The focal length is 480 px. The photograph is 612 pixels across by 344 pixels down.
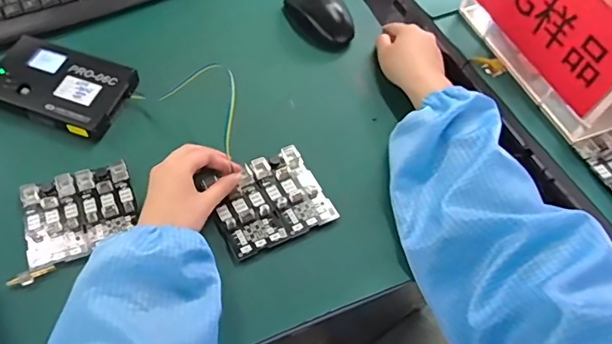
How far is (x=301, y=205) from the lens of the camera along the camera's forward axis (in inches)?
19.56

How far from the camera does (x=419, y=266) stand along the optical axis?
0.46m

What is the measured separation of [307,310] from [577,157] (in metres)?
0.38

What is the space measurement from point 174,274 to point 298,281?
0.13m

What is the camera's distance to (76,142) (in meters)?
0.50

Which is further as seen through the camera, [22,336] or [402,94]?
[402,94]

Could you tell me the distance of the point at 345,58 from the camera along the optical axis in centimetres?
62.9

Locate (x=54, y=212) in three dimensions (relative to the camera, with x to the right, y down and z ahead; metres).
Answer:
(-0.256, 0.041, 0.455)

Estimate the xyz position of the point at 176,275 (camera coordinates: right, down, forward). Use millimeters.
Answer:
(-110, 88, 389)

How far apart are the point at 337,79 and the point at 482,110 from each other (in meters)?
0.17

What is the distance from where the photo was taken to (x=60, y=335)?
357mm

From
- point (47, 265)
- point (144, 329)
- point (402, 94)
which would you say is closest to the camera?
point (144, 329)

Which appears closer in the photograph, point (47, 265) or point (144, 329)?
point (144, 329)

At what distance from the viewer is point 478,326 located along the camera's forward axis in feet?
1.38

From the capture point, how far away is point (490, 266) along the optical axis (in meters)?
0.43

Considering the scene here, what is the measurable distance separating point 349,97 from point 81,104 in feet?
1.03

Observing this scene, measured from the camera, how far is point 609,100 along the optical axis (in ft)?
1.85

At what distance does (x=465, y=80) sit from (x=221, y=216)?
1.368 ft

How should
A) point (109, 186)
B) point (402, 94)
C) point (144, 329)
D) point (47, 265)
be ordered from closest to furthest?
point (144, 329) < point (47, 265) < point (109, 186) < point (402, 94)

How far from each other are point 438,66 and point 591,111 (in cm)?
17.2

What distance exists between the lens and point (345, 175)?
1.748ft

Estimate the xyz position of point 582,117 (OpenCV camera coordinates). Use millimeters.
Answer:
(312, -60, 599)

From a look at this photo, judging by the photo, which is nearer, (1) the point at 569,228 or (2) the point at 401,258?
(1) the point at 569,228
